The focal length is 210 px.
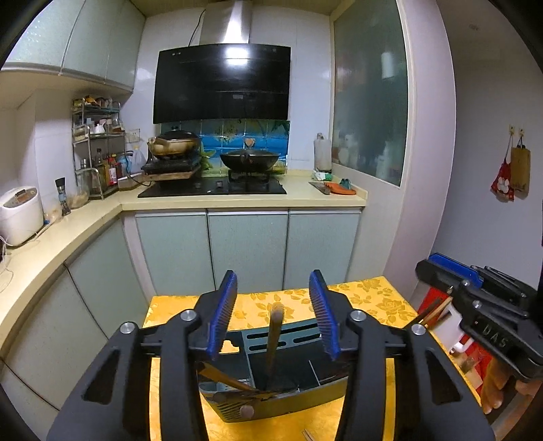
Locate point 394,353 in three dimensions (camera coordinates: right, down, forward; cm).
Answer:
(4.9, 5.1, 6.1)

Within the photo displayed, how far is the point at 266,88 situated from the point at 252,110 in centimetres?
16.7

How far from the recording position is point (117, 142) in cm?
106.8

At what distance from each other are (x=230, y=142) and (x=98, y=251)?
1.025 m

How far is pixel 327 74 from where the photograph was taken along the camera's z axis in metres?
1.163

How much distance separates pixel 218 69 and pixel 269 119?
46.1 centimetres

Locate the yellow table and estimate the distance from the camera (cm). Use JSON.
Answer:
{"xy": [367, 299], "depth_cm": 48.7}

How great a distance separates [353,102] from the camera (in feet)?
3.259

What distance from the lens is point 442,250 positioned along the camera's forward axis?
1.627 metres

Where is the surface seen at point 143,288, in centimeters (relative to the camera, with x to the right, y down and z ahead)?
(-74.0, 36.4, 101.5)

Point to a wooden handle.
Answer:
[274, 336]

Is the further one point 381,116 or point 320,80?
point 320,80

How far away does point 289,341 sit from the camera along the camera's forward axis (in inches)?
8.12

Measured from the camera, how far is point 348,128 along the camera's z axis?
1.097 m

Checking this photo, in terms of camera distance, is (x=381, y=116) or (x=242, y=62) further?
(x=242, y=62)

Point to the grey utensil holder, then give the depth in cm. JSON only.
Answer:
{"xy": [288, 395], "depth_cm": 18.0}

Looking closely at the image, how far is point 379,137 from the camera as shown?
813 millimetres

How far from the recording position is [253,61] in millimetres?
979

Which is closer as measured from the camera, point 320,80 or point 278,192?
point 278,192
